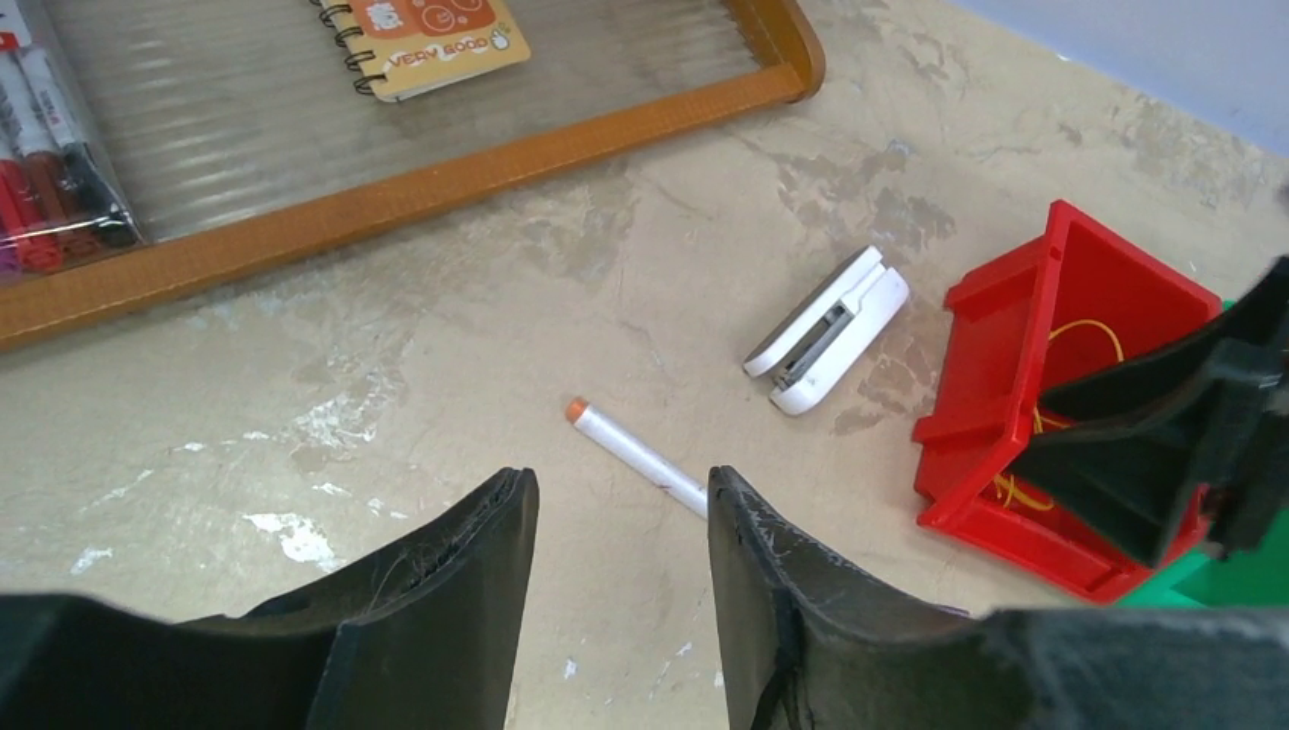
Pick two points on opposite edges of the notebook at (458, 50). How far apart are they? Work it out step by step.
Real size ~ 8.5 cm
Edges: (347, 50), (531, 50)
Size in pixels = 531 - 347 = 184 px
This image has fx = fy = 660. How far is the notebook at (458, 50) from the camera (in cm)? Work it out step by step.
Distance = focal length * real size / size in pixels = 660 * 8.5 / 184 = 30.5 cm
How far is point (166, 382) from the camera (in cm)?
26.8
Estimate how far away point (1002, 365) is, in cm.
33.3
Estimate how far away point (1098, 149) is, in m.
0.483
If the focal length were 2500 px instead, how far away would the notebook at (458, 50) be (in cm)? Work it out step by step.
Distance = focal length * real size / size in pixels = 2500 * 8.5 / 184 = 115.5 cm
